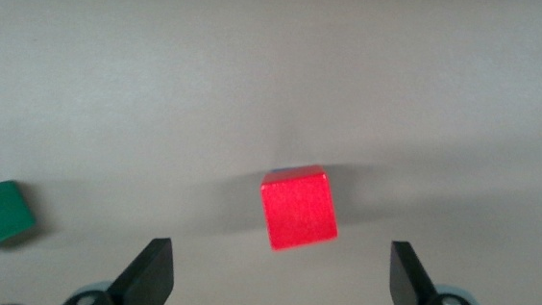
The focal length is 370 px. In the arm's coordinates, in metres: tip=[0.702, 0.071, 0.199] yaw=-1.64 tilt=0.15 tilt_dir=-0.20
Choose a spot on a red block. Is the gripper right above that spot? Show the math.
Red block: at (298, 202)
Spot straight below the gripper: (291, 199)
Gap right in the picture ≈ 0.005 m
Gap up in the picture ≈ -0.003 m
Picture right, in the arm's axes = (cos(yaw), sin(yaw)) = (cos(-1.64), sin(-1.64)) = (-0.069, -0.998)
Picture up, in the arm's axes = (-sin(yaw), cos(yaw)) = (0.998, -0.069)
Move = gap right · picture right + gap up · picture up = 0.005 · (-0.069, -0.998) + (-0.003) · (0.998, -0.069) = (-0.003, -0.005) m
Target = tip + move = (0.702, 0.071) + (-0.003, -0.005) = (0.699, 0.066) m
Length of the move = √((-0.003)² + (-0.005)²) = 0.006 m
Lined up (within 0.02 m)? 0.006 < 0.02, so yes
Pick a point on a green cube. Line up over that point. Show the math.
Green cube: at (15, 215)
Spot straight below the gripper: (291, 199)
Gap right in the picture ≈ -0.256 m
Gap up in the picture ≈ -0.024 m
Picture right, in the arm's axes = (cos(yaw), sin(yaw)) = (cos(-1.64), sin(-1.64)) = (-0.069, -0.998)
Picture up, in the arm's axes = (-sin(yaw), cos(yaw)) = (0.998, -0.069)
Move = gap right · picture right + gap up · picture up = -0.256 · (-0.069, -0.998) + (-0.024) · (0.998, -0.069) = (-0.006, 0.257) m
Target = tip + move = (0.702, 0.071) + (-0.006, 0.257) = (0.696, 0.328) m
Length of the move = √((-0.006)² + 0.257²) = 0.257 m
Lined up before moving (within 0.02 m)? 0.257 ≥ 0.02, so no
